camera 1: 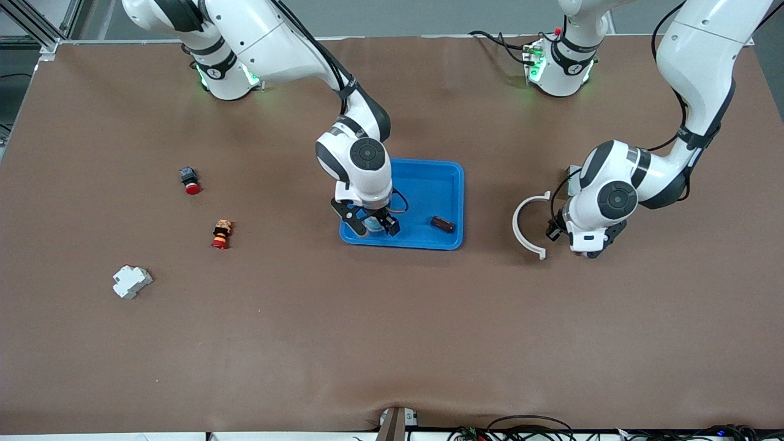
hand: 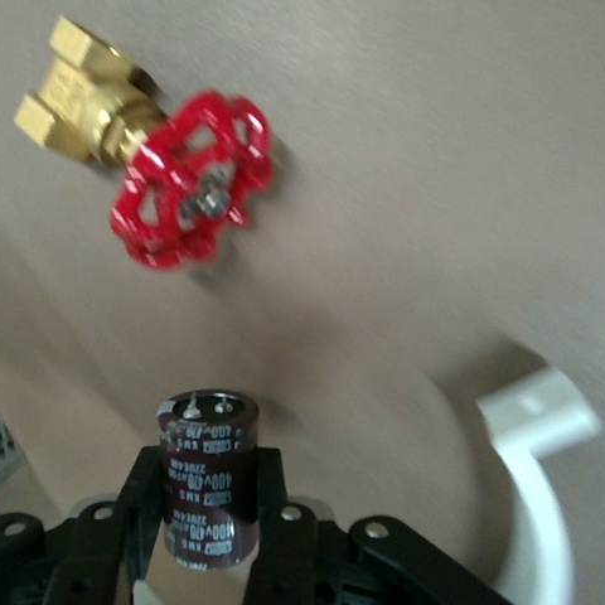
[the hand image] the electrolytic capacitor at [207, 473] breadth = 26mm.
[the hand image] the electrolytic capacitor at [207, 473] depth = 134mm.
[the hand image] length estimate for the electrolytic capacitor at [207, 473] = 51mm.
